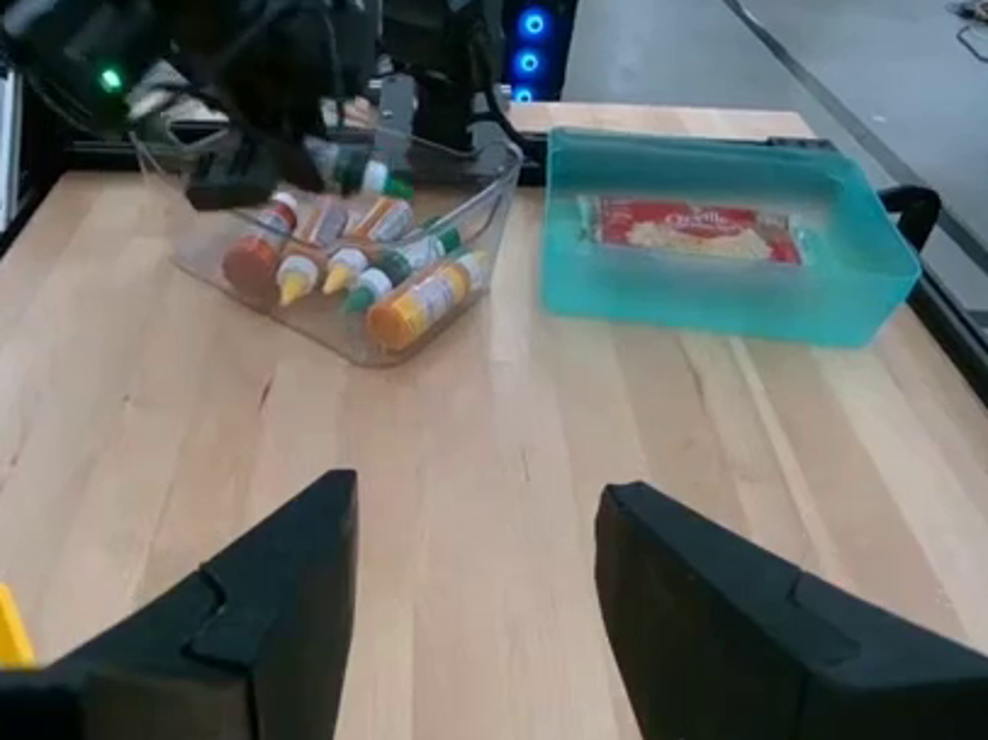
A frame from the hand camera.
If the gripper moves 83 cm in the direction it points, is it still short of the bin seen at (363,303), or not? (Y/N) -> N.
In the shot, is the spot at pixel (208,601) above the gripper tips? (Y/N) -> N.
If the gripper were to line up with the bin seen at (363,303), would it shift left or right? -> Left.
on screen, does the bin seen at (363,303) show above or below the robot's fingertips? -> Above.
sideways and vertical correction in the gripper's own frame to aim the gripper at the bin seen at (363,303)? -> Left: 4.4 cm, then down: 8.9 cm.
